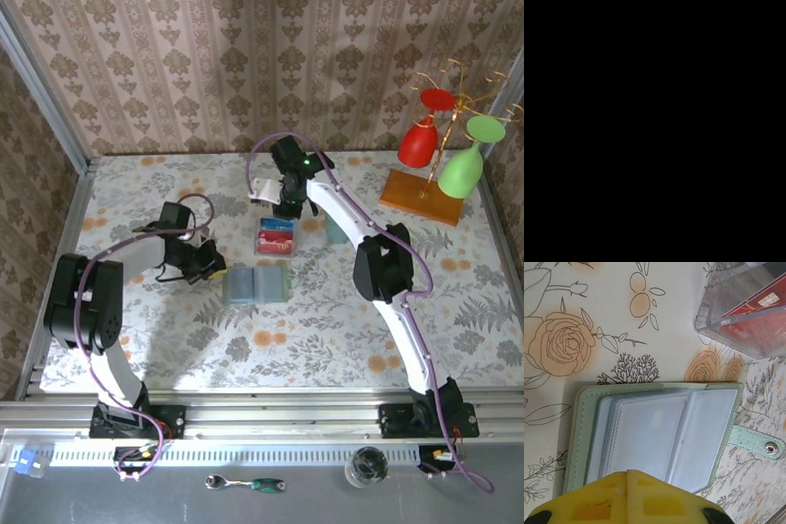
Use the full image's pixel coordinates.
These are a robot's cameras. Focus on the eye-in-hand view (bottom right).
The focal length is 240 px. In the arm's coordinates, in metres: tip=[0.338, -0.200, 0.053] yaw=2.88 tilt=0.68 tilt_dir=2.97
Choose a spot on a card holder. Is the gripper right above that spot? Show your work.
Card holder: pixel (657, 432)
Where the gripper would land: (588, 449)
Error right in the image: about 0.045 m
Error up in the image: about -0.007 m (as if seen from straight overhead; perspective puts the point's pixel above the landing spot)
Image right, in the arm's axes = (cos(yaw), sin(yaw)) = (cos(2.88), sin(2.88)) = (-0.966, 0.259)
Image up, in the arm's axes = (-sin(yaw), cos(yaw)) = (-0.259, -0.966)
Move = error right * image right + error up * image up = 0.045 * (-0.966, 0.259) + (-0.007) * (-0.259, -0.966) = (-0.042, 0.018) m
Target = tip + move = (0.338, -0.200) + (-0.042, 0.018) = (0.296, -0.182) m
Length of the move = sqrt((-0.042)^2 + 0.018^2) = 0.046 m
Lined up (within 0.02 m)? 0.046 >= 0.02, so no
